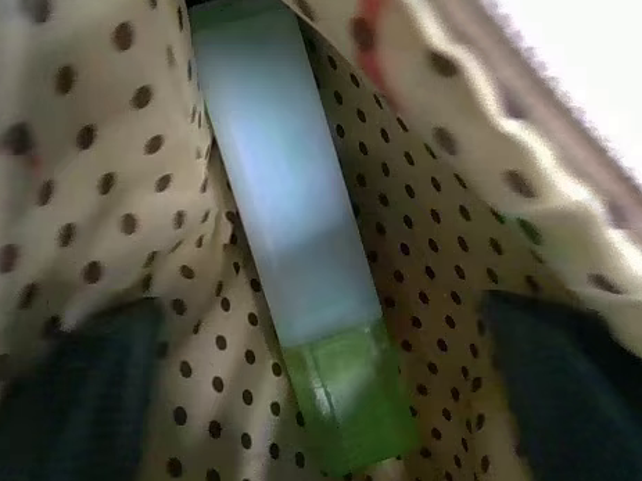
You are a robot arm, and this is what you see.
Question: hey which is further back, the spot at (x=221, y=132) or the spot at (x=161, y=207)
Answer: the spot at (x=221, y=132)

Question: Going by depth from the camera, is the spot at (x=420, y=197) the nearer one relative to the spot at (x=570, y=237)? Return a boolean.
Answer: false

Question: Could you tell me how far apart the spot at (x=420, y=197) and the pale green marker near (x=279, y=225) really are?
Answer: about 0.033 m

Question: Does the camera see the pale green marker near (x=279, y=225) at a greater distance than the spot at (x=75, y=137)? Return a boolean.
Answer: true

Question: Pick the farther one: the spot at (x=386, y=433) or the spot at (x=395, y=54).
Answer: the spot at (x=386, y=433)

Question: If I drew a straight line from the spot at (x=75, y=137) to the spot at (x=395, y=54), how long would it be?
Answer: about 0.042 m

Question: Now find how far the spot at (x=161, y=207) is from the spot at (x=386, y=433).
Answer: about 0.080 m

